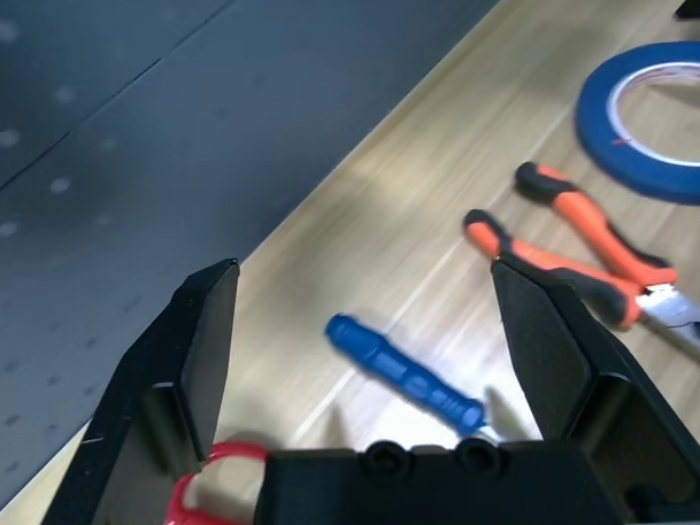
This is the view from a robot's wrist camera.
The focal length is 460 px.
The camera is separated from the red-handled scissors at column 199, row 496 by 23.3 centimeters.
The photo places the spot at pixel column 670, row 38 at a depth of 30.3 centimeters.
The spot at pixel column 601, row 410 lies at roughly 8.3 centimeters from the camera.
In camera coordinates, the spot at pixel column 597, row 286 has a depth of 23.2 centimeters.
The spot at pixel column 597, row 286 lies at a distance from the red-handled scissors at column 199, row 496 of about 23.3 centimeters.
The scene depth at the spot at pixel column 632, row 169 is 26.4 centimeters.
